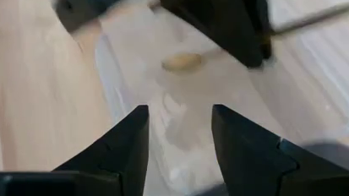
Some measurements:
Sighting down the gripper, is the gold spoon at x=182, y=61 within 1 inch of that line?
no
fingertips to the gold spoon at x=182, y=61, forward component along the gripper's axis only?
176 millimeters
